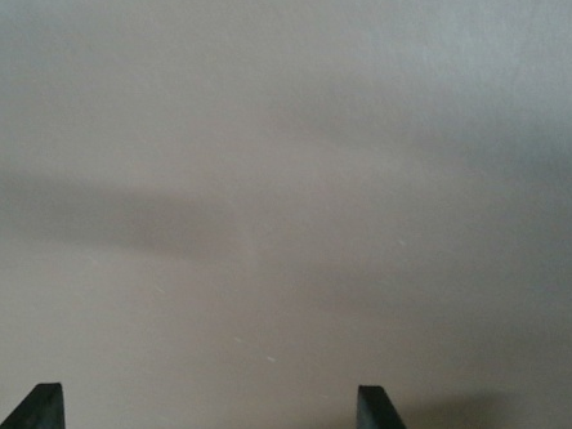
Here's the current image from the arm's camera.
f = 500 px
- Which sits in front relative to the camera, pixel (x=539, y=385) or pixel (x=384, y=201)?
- pixel (x=384, y=201)
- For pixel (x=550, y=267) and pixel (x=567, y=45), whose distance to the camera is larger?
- pixel (x=550, y=267)
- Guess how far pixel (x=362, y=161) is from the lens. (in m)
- 0.280 meters
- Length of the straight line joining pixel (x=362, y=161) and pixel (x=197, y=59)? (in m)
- 0.104 meters
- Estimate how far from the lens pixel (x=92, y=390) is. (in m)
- 0.315 meters
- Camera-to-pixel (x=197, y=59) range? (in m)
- 0.252 meters
